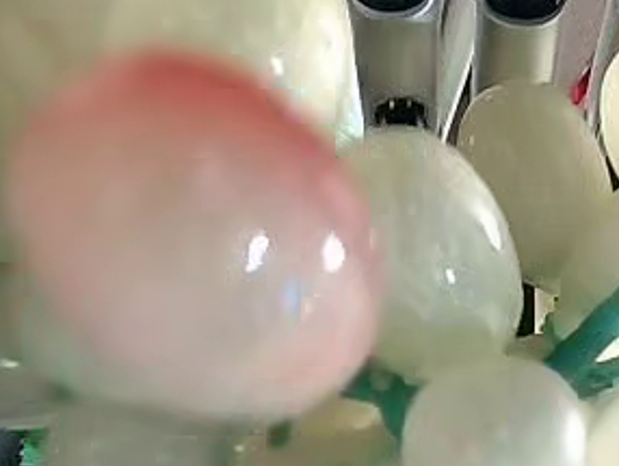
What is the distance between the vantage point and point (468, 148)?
0.385 ft

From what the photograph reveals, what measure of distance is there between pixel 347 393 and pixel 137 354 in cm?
2.7

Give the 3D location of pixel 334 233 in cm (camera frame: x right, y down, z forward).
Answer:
(0.3, 0.0, 7.6)

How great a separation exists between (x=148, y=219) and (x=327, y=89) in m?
0.025

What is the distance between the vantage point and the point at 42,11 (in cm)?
8.3

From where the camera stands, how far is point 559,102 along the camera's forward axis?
0.115 meters

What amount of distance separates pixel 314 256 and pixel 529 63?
0.082 m

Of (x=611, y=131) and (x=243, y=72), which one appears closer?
(x=243, y=72)

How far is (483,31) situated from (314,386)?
8.9cm

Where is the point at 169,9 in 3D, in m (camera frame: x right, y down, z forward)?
(-0.014, -0.023, 0.078)

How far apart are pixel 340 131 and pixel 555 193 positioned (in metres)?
0.041

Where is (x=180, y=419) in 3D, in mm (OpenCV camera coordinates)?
(-15, 23, 86)

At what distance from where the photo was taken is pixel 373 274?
3.13 inches

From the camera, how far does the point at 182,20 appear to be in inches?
3.06

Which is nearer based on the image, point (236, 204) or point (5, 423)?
point (236, 204)

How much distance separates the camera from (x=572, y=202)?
0.347ft

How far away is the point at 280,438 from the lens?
0.296 feet

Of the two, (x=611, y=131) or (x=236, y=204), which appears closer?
(x=236, y=204)

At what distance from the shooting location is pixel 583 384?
8.9 cm

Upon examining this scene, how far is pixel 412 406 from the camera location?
8.4 centimetres
